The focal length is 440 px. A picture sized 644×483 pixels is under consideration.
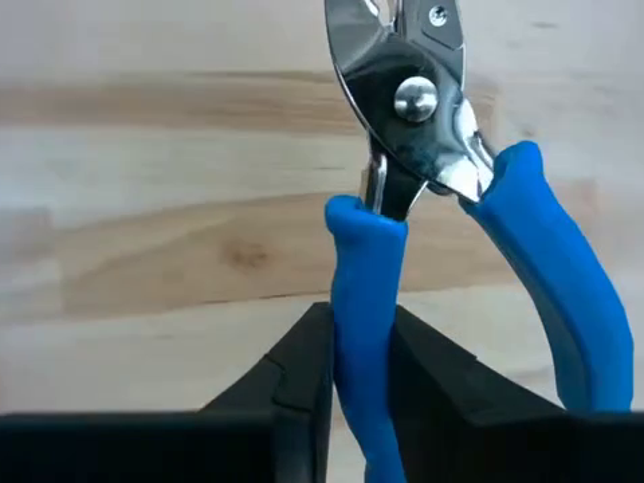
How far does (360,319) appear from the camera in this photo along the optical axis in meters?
0.077

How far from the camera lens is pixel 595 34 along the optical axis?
6.40 inches

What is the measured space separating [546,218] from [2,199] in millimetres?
152

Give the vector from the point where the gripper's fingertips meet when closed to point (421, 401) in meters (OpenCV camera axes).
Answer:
(0.008, 0.007, -0.037)

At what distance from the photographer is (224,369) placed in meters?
0.170

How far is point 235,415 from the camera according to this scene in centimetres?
3.5

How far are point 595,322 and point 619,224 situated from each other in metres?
0.145

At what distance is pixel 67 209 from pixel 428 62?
0.124m

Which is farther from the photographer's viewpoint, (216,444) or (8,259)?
(8,259)

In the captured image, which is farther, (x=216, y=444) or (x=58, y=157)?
(x=58, y=157)

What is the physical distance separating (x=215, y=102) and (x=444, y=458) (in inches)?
4.75

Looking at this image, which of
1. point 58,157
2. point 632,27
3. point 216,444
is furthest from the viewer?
point 632,27

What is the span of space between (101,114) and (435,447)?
0.428 ft

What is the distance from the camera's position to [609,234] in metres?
0.192

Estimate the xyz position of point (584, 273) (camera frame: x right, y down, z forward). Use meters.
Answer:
(0.045, 0.005, 0.074)

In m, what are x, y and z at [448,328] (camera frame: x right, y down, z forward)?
(0.054, 0.037, 0.187)

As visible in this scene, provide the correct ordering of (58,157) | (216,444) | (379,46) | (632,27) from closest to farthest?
(216,444), (379,46), (58,157), (632,27)

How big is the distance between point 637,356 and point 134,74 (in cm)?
25.9

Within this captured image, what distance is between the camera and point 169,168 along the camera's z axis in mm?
143

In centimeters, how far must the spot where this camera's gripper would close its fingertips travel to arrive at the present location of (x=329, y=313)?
1.5

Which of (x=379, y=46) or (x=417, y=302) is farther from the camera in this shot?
(x=417, y=302)

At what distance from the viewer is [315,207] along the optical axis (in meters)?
0.158

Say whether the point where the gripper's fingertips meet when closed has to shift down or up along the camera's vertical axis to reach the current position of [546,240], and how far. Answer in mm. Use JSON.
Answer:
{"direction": "up", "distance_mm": 20}

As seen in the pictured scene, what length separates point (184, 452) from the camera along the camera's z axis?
35mm

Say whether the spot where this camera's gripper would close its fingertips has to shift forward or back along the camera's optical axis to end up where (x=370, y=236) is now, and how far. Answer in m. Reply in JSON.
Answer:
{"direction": "back", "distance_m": 0.037}

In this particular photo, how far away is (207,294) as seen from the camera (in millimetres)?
159

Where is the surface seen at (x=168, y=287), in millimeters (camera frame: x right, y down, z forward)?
(-55, 17, 155)
